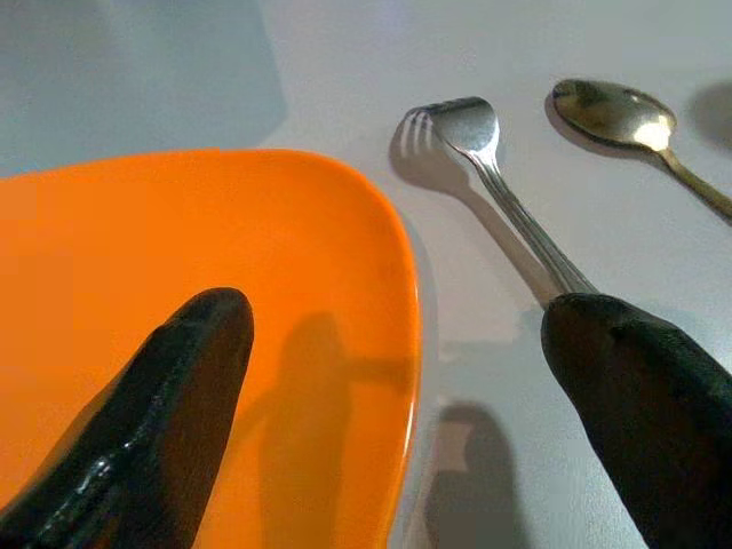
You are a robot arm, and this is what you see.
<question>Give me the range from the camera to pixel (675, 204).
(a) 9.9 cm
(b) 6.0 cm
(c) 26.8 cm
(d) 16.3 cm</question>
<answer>d</answer>
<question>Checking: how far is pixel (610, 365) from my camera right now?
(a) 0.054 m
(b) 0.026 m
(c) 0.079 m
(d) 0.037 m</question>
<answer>c</answer>
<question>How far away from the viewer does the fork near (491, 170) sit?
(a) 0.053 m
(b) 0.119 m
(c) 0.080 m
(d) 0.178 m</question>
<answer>d</answer>
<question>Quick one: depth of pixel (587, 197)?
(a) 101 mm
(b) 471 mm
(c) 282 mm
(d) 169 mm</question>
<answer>d</answer>
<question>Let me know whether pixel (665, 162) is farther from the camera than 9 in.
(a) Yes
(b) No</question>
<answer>b</answer>
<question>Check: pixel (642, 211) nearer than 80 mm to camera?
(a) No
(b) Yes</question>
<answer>a</answer>
